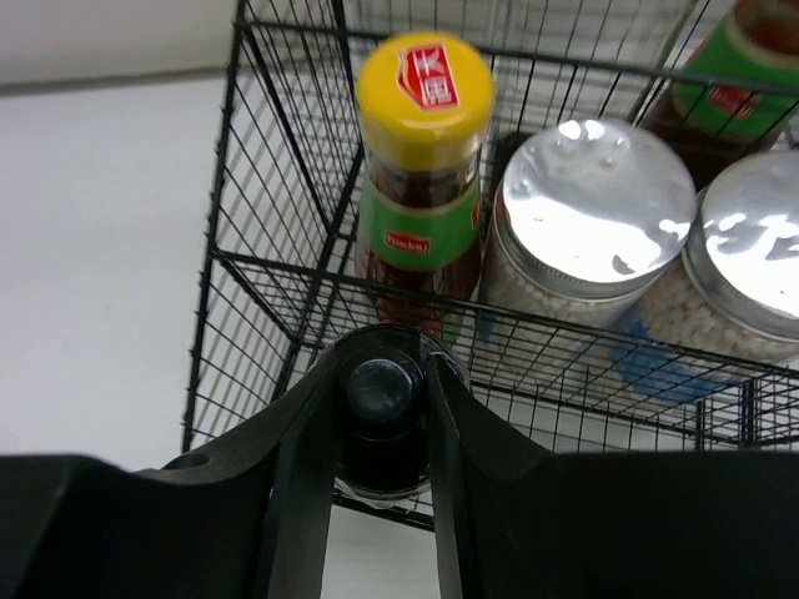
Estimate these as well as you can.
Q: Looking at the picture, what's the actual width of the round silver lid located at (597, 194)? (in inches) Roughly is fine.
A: 2
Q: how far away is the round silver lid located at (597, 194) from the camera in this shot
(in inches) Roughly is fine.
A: 6
